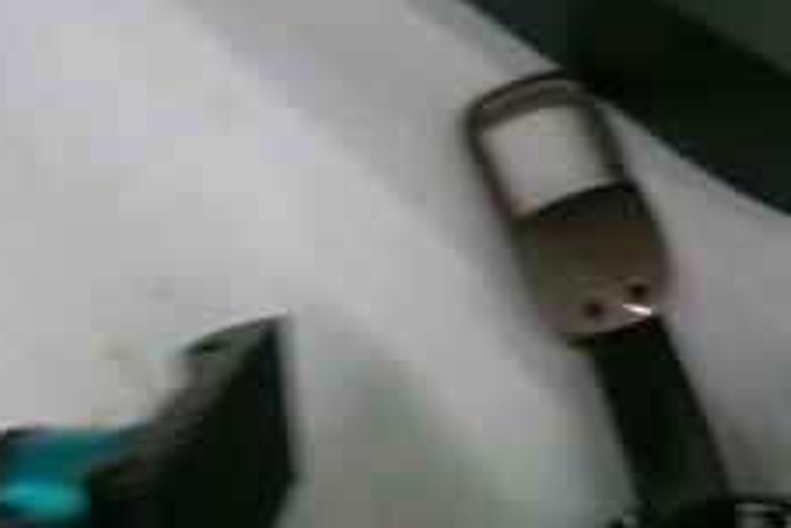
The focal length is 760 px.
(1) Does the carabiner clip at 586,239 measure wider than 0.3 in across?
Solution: Yes
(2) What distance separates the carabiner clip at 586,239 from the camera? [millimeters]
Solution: Looks like 106 mm.
